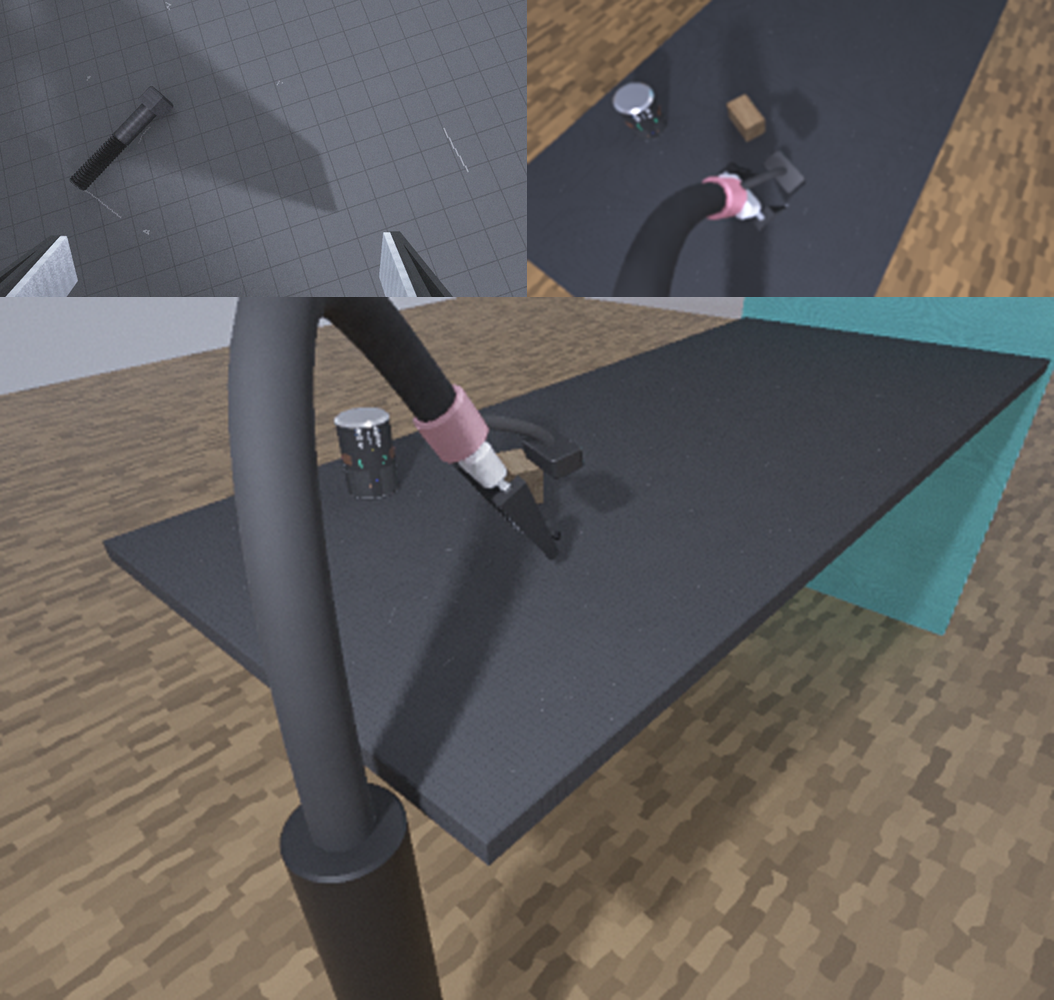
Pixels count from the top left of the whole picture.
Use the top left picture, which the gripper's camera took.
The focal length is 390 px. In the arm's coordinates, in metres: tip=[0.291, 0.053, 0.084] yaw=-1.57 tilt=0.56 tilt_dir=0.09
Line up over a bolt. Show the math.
Bolt: pixel (123, 137)
Spot straight below the gripper: (243, 247)
Error right in the picture: about -0.036 m
Error up in the picture: about 0.033 m
Picture right, in the arm's axes = (cos(yaw), sin(yaw)) = (cos(-1.57), sin(-1.57)) = (0.001, -1.000)
Picture up, in the arm's axes = (-sin(yaw), cos(yaw)) = (1.000, 0.001)
Move = error right * picture right + error up * picture up = -0.036 * (0.001, -1.000) + 0.033 * (1.000, 0.001) = (0.033, 0.036) m
Target = tip + move = (0.291, 0.053) + (0.033, 0.036) = (0.324, 0.089) m
Length of the move = sqrt(0.033^2 + 0.036^2) = 0.049 m
Lined up already (within 0.02 m)? 0.049 >= 0.02, so no
